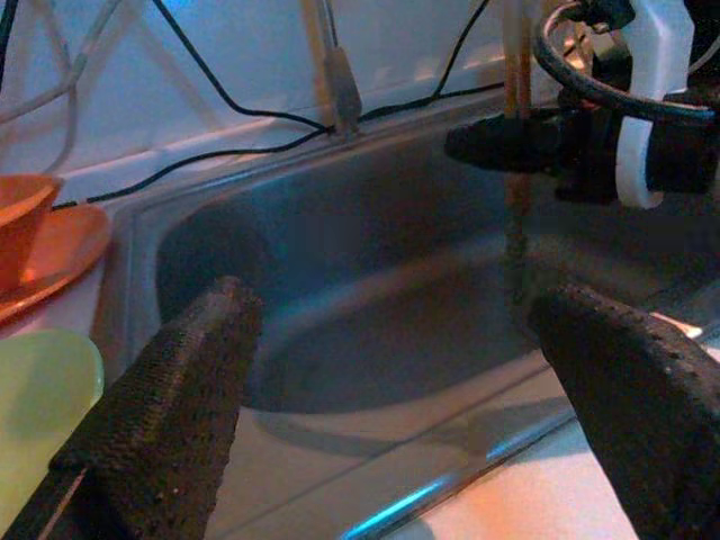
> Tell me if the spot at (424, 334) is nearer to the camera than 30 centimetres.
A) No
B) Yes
A)
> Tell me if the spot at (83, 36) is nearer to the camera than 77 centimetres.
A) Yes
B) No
A)
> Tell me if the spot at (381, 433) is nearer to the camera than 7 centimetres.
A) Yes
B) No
B)
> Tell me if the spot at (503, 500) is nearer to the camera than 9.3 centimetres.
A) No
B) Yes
A)
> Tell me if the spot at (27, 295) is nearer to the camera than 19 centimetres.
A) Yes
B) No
B)
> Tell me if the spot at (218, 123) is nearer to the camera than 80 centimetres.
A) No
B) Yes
B)
